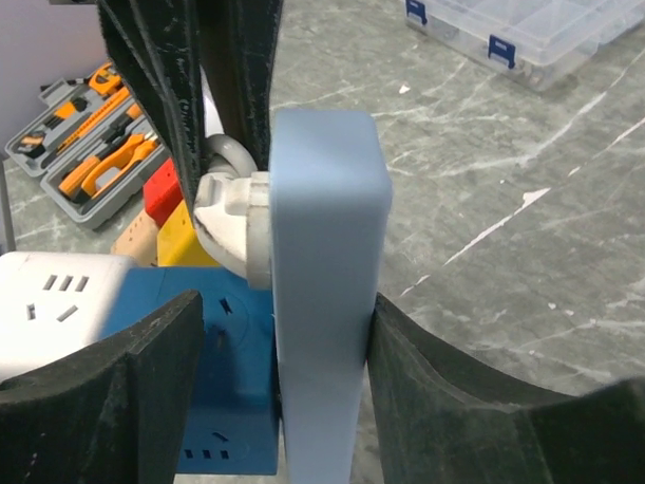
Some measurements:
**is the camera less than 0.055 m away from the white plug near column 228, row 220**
no

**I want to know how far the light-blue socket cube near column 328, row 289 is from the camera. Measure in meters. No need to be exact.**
Depth: 0.11 m.

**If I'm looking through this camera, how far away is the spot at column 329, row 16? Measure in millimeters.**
Its depth is about 579 mm.

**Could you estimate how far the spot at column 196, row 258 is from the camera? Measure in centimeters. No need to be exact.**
26 cm or so.

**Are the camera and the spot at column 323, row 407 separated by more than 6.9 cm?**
yes

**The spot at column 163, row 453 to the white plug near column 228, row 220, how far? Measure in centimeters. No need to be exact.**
My estimate is 6 cm.

